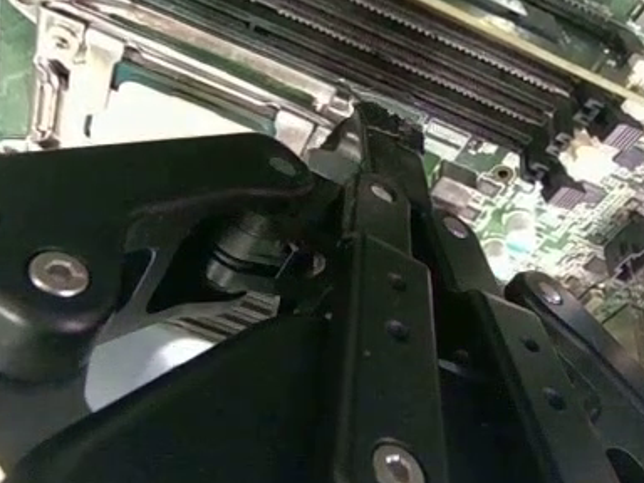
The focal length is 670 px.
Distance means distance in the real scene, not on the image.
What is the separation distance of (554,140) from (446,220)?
1.55 inches

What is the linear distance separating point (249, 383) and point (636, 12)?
0.374 ft

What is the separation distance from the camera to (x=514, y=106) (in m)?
0.151

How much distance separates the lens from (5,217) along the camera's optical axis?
0.073m

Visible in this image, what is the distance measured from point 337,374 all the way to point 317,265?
0.037m

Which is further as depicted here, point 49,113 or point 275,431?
point 49,113

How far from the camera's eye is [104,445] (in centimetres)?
6.1

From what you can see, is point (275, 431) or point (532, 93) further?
point (532, 93)

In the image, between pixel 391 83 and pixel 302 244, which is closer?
pixel 302 244

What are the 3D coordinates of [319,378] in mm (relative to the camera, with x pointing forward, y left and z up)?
(79, 0, -16)

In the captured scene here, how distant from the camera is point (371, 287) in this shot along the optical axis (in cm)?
8.7

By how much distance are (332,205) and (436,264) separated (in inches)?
0.82

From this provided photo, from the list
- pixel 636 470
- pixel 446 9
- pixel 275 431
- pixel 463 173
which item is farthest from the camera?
pixel 463 173

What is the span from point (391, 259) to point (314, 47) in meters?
0.072

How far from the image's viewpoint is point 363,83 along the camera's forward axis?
0.509 ft

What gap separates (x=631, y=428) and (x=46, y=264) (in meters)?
0.083

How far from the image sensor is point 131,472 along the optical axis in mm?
61

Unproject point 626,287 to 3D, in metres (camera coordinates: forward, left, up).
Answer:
(0.194, -0.089, -0.013)

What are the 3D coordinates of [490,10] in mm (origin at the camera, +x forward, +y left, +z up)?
(135, -35, 48)

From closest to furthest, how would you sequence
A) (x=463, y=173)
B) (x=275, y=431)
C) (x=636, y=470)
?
1. (x=275, y=431)
2. (x=636, y=470)
3. (x=463, y=173)

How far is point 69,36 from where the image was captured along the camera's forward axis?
0.154 m

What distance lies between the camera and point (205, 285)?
10.7 centimetres

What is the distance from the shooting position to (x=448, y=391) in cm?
8.9
